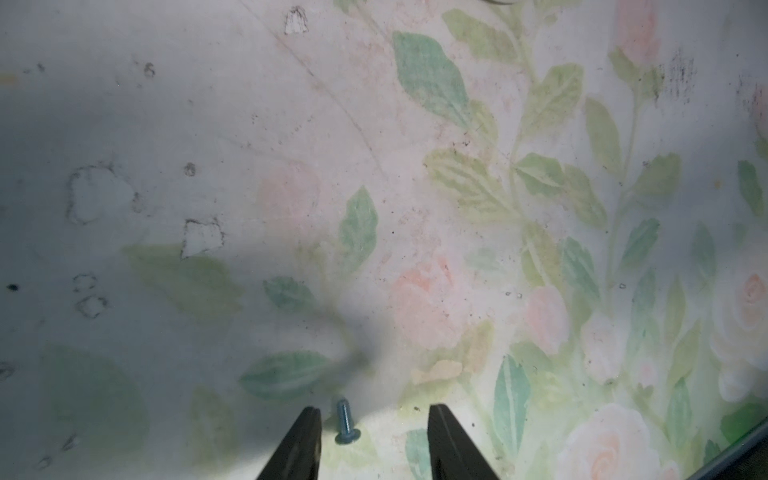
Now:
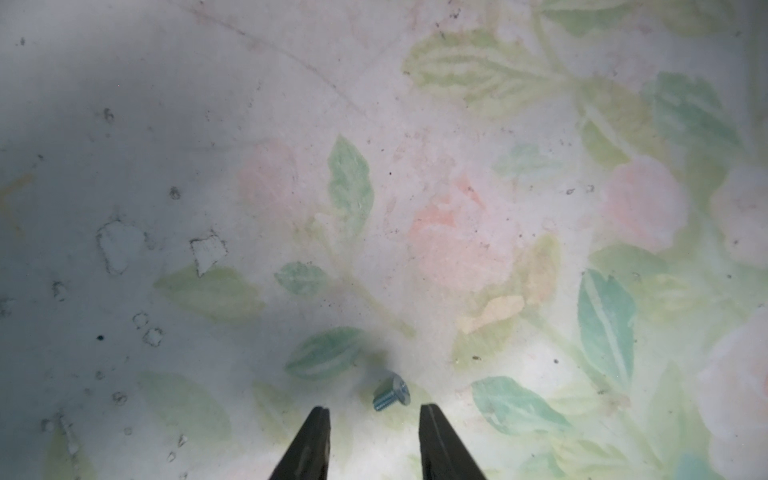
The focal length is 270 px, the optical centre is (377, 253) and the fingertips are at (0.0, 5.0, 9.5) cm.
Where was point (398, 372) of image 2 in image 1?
[349, 408]
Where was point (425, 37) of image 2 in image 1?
[444, 147]
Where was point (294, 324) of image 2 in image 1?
[265, 336]
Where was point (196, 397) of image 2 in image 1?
[117, 390]
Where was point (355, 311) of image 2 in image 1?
[328, 339]
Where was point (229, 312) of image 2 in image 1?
[200, 304]
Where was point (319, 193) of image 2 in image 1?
[330, 225]
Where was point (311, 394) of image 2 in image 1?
[257, 414]
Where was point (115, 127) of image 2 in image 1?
[151, 83]
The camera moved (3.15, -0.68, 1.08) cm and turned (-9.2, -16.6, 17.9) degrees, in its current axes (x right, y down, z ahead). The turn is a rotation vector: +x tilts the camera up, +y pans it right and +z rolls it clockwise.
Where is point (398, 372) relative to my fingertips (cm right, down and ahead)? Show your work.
In image 1: (349, 408)
Lens distortion: small
Corrected for the turn = (349, 408) rotated by (9.2, 16.6, -17.9) degrees = (467, 349)
Parallax in x = 467 - 398 = 69 px
Pixels from centre = 467 - 377 = 90 px
Depth = (focal length * move right - pixels from centre * move ahead) / parallax = (270 * 3.15 - 90 * 1.08) / 69 = (850.5 - 97.2) / 69 = 753.3 / 69 = 10.9 cm
Right of the camera ≈ 0.9 cm
Down from the camera ≈ 4.5 cm
Offset = (right, down, depth) - fingertips = (0.9, 4.5, 10.9) - (0.0, 5.0, 9.5) = (0.9, -0.5, 1.4) cm
Would closing now pinch that exact spot? maybe
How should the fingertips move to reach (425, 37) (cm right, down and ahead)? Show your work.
In image 1: (444, 147)
Lens distortion: small
Corrected for the turn = (444, 147) rotated by (9.2, 16.6, -17.9) degrees = (492, 45)
Parallax in x = 492 - 425 = 67 px
Pixels from centre = 492 - 377 = 115 px
Depth = (focal length * move right - pixels from centre * move ahead) / parallax = (270 * 3.15 - 115 * 1.08) / 67 = (850.5 - 124.2) / 67 = 726.3 / 67 = 10.8 cm
Right of the camera ≈ 1.9 cm
Down from the camera ≈ -8.1 cm
Offset = (right, down, depth) - fingertips = (1.9, -8.1, 10.8) - (0.0, 5.0, 9.5) = (1.9, -13.1, 1.3) cm
Would closing now pinch that exact spot? no
